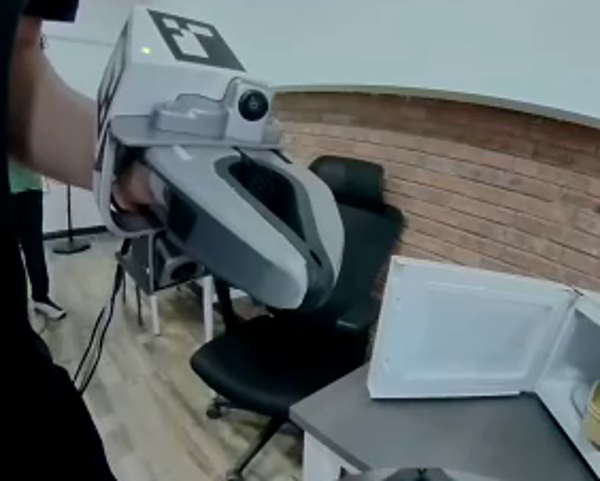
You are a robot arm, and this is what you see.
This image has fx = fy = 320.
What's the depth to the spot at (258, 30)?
approx. 1701 mm
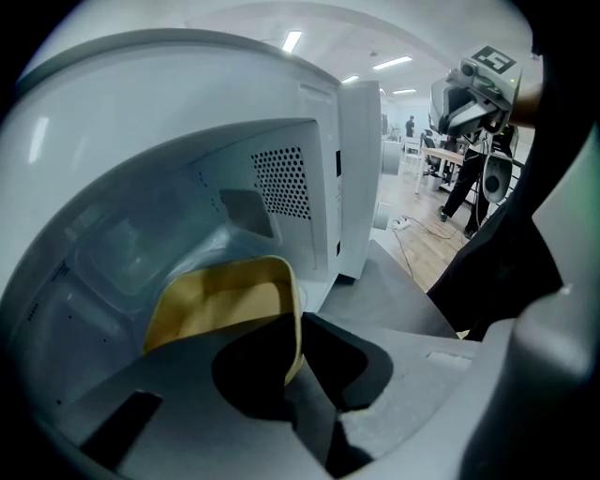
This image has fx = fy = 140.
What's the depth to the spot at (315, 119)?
approx. 70 mm
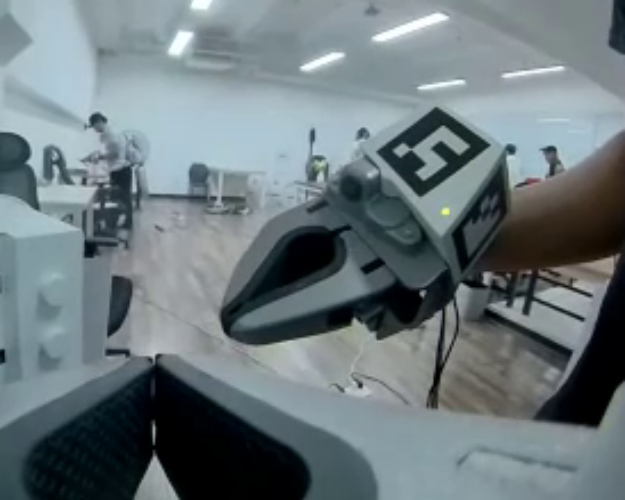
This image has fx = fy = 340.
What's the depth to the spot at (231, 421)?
approx. 75 mm
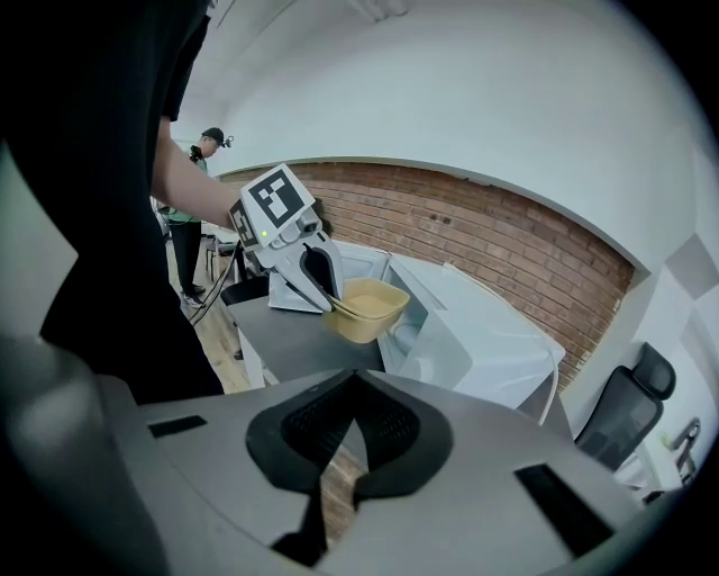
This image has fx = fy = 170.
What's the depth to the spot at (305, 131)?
approx. 1006 mm
